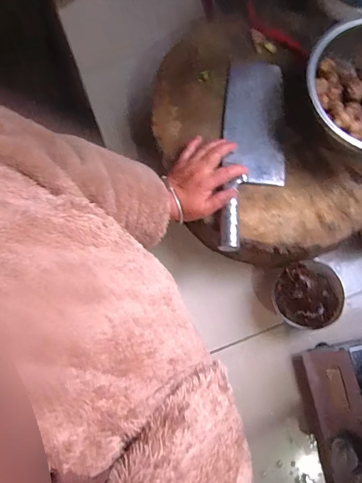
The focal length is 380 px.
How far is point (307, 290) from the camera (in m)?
0.605
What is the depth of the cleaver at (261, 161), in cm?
59.1
